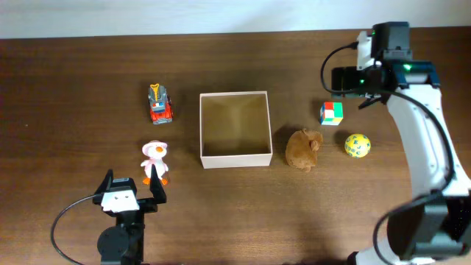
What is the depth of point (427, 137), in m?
0.474
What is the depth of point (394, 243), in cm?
50.0
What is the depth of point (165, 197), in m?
0.748
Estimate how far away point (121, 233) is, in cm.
60.1
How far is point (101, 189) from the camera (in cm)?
71.7
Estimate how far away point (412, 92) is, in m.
0.511
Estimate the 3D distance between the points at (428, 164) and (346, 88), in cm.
29.5
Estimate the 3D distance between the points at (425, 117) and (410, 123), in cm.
2.1
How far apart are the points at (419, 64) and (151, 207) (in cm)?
57.3
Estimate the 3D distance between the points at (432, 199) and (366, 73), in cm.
31.6
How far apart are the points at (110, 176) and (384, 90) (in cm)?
59.3
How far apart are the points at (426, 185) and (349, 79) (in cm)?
32.7
